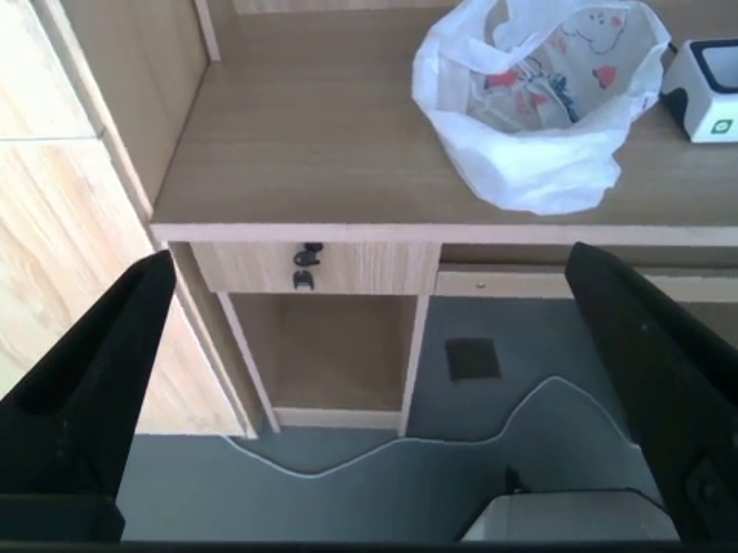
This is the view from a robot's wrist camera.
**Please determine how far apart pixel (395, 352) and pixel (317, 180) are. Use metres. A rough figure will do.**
roughly 0.57 metres

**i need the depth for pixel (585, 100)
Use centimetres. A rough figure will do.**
roughly 65 centimetres

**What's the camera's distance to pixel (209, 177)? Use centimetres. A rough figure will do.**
roughly 56 centimetres

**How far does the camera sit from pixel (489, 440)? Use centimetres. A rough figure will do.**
roughly 109 centimetres

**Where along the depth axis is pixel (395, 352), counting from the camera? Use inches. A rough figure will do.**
roughly 42 inches

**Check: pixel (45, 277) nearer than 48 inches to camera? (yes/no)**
yes

